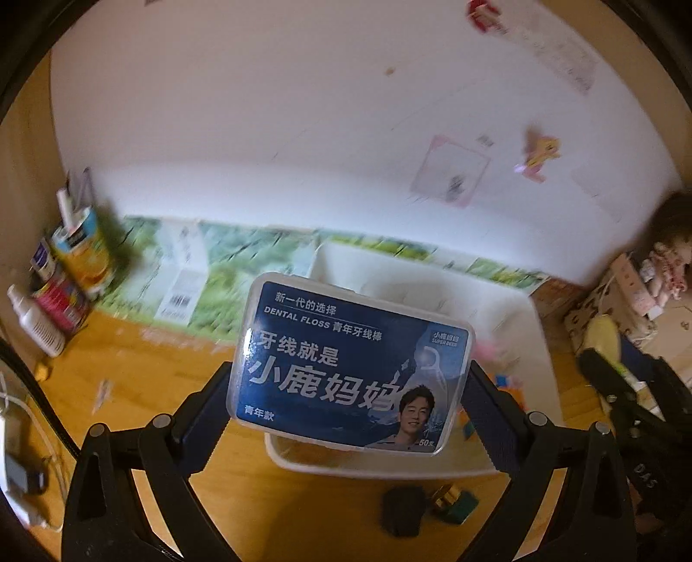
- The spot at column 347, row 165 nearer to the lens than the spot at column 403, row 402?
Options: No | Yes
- No
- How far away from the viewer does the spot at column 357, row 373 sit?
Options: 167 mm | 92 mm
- 92 mm
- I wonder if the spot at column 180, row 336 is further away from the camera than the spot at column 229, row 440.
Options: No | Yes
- Yes
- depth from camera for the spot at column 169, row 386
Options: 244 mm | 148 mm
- 244 mm
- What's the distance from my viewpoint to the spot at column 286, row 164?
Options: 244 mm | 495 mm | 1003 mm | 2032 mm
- 244 mm
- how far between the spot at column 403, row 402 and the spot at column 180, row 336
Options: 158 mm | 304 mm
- 304 mm
